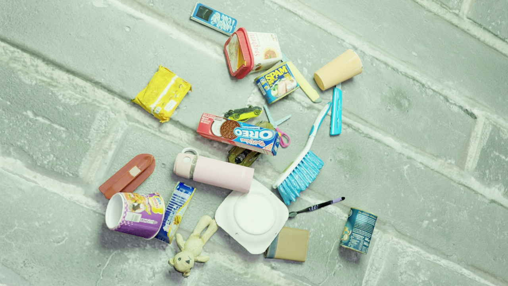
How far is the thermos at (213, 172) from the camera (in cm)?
92.8
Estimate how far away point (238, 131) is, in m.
0.901
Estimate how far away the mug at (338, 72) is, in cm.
104.8
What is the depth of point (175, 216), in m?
0.871
